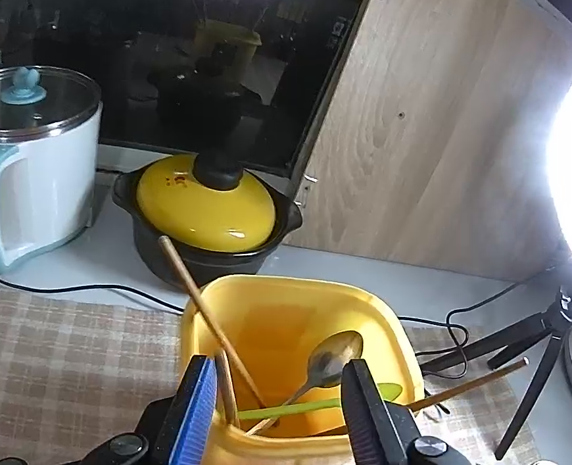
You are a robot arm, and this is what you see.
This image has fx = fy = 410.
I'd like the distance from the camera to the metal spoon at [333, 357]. approx. 28.2 centimeters
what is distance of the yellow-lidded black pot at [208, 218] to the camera approx. 36.4 centimeters
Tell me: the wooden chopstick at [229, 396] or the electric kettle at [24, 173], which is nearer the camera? the wooden chopstick
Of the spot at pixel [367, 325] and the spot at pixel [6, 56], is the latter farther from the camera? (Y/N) Y
